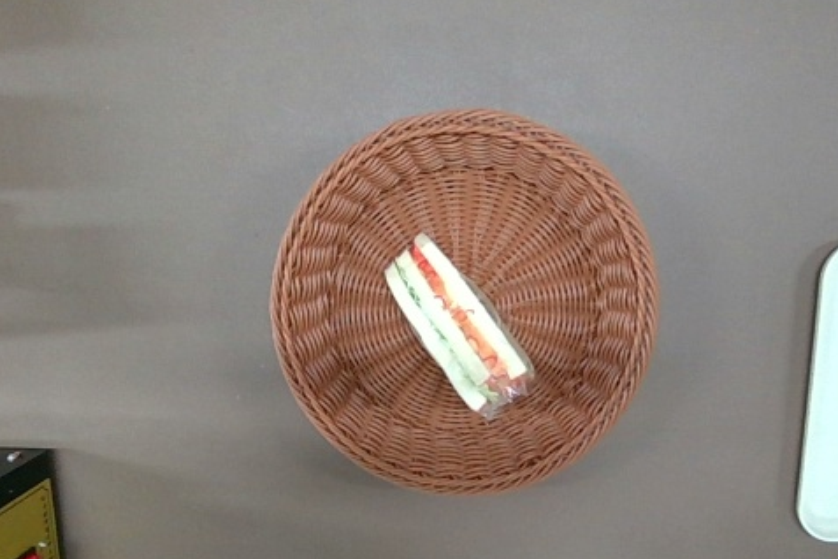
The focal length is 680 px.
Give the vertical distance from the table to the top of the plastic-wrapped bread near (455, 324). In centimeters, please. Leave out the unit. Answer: 12.6
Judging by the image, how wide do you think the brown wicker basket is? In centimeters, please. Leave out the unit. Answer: 29.1
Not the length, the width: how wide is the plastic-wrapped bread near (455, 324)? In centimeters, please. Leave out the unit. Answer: 5.6
